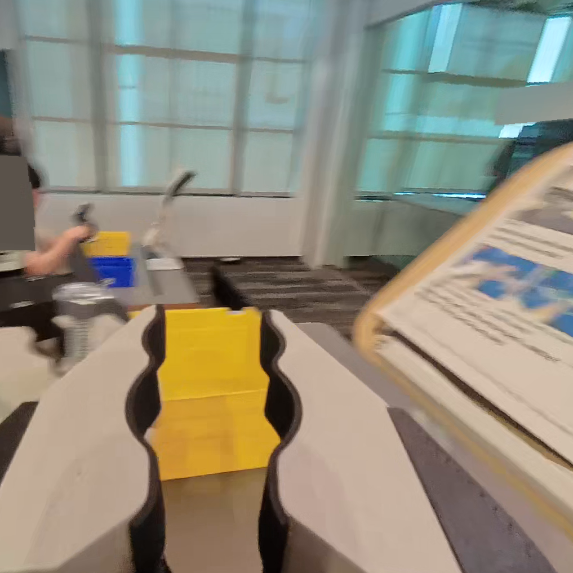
[request] Is the camera more than 31 cm away from the bolt near 79,305?
[reply] no
[request] Tell me how far into the scene the stand near 504,431 sits, measured from the camera.
[reply] Close to 24.1 cm.
[request] Of point 493,337 and point 60,460, which is a longer way from the camera?
[reply] Point 493,337, I'd say.
[request] How much distance separates the camera from point 239,84?
[reply] 524.0 cm, roughly.
[request] Is point 66,132 less than 200 cm from the camera?
[reply] no
[request] depth of point 79,163
[reply] 477.0 cm or so.
